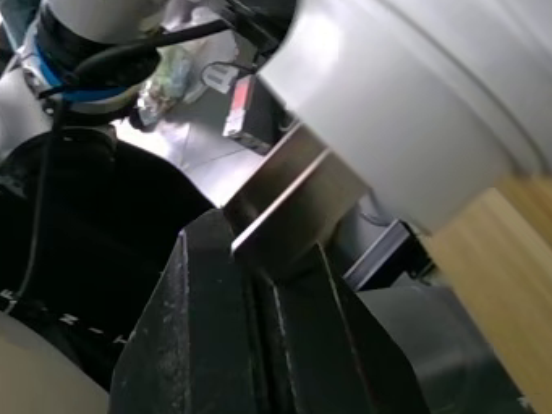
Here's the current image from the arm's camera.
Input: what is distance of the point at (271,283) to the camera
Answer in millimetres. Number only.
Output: 75
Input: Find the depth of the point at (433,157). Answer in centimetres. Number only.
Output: 6.4
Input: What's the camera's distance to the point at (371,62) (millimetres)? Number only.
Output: 63
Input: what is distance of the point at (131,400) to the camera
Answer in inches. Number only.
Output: 2.6
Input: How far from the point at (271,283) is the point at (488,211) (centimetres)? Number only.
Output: 32.2
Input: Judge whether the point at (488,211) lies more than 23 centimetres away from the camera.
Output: Yes.
